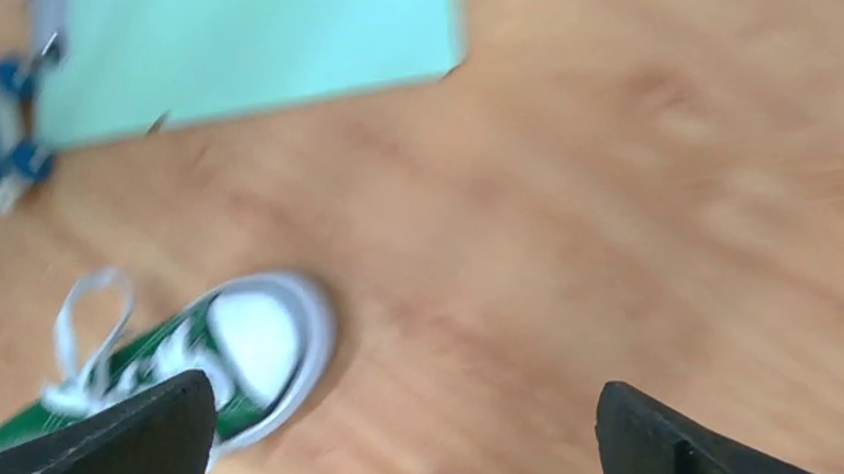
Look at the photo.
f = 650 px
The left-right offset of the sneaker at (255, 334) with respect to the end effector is 95 millimeters to the left.
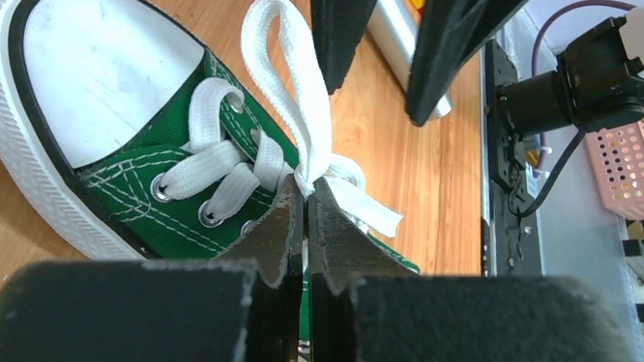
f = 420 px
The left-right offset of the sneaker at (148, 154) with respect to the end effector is 49 millimeters to the left.
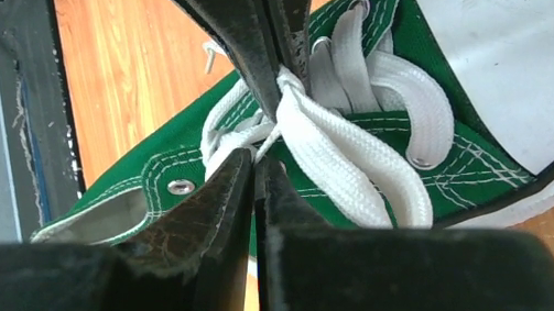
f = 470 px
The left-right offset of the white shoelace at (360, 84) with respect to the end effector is 32 millimeters to the right.
